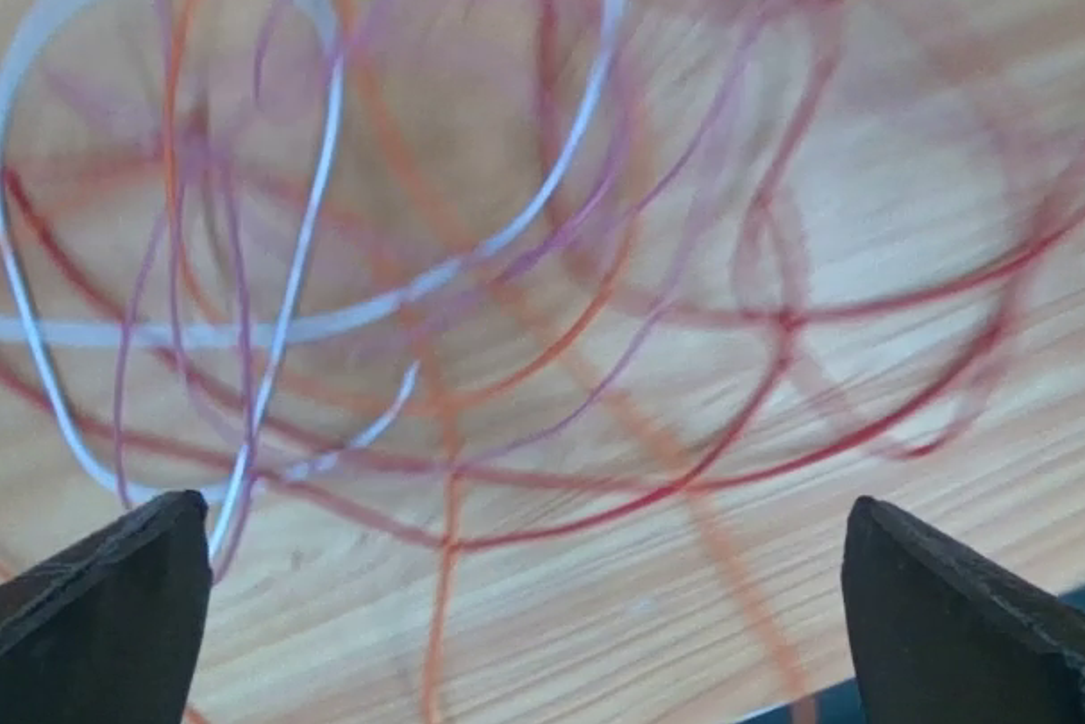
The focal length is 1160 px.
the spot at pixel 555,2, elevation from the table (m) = 0.000
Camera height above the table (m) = 0.241
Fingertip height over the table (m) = 0.103
